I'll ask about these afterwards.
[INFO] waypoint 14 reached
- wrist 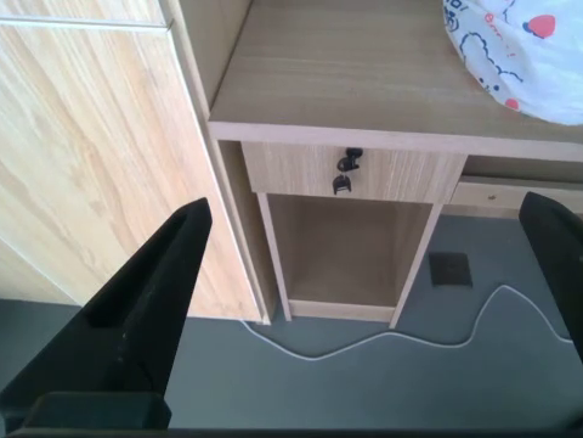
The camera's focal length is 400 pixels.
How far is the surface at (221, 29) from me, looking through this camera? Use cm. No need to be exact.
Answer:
51 cm
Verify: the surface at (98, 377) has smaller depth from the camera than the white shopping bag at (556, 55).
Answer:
yes
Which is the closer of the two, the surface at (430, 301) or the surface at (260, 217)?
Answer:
the surface at (260, 217)
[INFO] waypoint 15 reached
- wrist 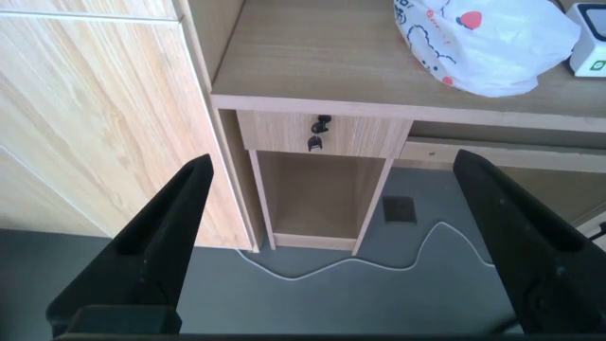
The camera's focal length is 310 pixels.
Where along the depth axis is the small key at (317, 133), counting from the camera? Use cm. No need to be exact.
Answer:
51 cm
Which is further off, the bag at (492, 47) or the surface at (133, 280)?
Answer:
the bag at (492, 47)
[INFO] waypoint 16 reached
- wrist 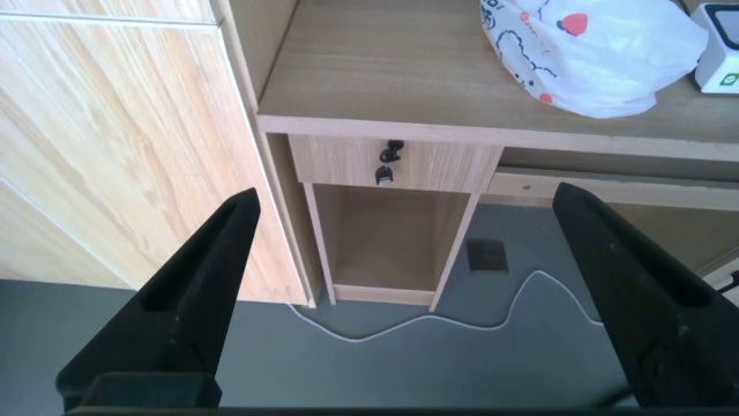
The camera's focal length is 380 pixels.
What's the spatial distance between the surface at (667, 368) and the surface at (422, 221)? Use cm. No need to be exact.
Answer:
96 cm
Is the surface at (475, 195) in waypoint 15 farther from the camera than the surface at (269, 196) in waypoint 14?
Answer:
no
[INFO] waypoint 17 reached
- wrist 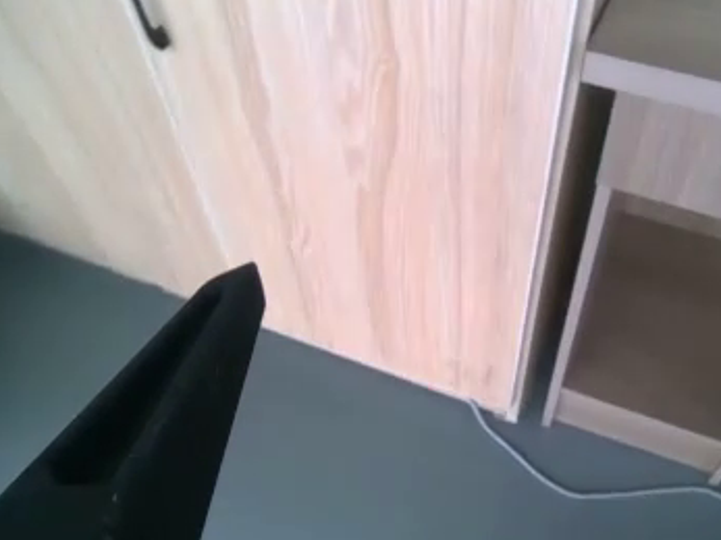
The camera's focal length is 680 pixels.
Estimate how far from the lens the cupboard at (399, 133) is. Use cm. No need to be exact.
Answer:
67 cm
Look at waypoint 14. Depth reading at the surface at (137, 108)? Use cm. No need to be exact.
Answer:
49 cm
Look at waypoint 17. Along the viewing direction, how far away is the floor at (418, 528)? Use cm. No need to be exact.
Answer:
96 cm
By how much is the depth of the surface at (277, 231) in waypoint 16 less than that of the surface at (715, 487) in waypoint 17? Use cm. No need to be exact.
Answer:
27 cm
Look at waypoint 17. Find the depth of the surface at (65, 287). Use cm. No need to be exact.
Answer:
125 cm
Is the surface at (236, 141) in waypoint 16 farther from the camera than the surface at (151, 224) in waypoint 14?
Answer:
no
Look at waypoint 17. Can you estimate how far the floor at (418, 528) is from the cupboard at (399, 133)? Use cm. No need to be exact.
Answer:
58 cm
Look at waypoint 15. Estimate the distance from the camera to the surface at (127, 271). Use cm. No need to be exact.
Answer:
8 cm
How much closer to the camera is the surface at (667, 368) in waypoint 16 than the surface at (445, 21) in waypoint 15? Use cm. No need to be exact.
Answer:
34 cm
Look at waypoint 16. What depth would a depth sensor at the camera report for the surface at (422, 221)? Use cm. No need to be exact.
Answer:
103 cm
